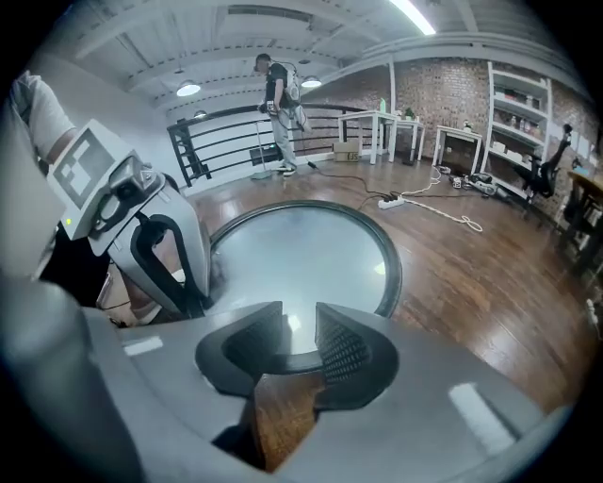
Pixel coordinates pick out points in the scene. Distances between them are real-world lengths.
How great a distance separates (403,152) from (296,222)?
399.1 centimetres

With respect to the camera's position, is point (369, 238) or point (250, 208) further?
point (250, 208)

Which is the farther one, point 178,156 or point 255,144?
point 255,144

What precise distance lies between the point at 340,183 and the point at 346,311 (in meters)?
1.238

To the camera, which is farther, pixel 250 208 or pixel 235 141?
pixel 235 141

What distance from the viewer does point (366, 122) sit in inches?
72.00

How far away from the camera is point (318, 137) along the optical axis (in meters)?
2.067

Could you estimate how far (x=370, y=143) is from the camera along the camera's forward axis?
2.715 meters

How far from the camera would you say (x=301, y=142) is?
6.646 ft

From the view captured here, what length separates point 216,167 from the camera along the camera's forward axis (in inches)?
63.76

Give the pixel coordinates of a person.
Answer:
(282,104)

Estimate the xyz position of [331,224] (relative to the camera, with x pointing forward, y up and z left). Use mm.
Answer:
(205, 20, -43)

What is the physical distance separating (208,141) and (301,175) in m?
1.294

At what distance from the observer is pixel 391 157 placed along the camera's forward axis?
1.952 metres

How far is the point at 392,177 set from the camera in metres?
1.266

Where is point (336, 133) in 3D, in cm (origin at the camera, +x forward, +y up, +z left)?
(220.7, 187.8, -62.8)

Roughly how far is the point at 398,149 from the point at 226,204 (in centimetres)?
394.9

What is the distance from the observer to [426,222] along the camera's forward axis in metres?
0.626
